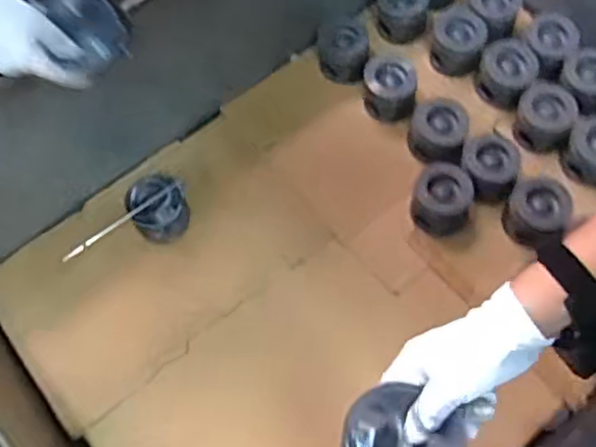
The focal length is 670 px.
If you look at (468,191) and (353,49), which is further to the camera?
(353,49)

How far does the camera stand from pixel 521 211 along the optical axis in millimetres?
997

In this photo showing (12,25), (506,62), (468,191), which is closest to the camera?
(12,25)

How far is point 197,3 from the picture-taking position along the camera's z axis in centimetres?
115.4

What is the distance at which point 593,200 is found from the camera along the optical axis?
1.05 metres

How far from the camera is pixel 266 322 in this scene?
3.468ft

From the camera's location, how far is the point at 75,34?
730 mm

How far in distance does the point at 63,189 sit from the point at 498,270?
673mm

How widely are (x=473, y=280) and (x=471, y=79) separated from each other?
0.35m

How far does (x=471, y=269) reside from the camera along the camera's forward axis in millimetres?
984

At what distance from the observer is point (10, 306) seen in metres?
1.04

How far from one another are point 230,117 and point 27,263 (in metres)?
0.41

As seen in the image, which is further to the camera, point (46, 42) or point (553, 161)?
point (553, 161)

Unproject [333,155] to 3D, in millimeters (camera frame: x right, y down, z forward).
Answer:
(66, -123, 1223)

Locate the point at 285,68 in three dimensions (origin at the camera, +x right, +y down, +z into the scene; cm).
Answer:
(-2.1, -27.3, 117.7)

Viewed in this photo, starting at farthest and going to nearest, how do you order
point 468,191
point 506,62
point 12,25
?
point 506,62 > point 468,191 > point 12,25

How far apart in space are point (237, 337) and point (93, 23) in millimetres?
519

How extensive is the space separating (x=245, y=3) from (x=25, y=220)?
0.52 m

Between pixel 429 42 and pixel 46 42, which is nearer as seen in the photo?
pixel 46 42

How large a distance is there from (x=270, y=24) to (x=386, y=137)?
11.63 inches

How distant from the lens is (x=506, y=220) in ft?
3.30

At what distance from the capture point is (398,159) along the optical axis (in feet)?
4.02

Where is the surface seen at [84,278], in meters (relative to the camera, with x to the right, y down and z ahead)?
(-0.342, 0.088, 1.090)
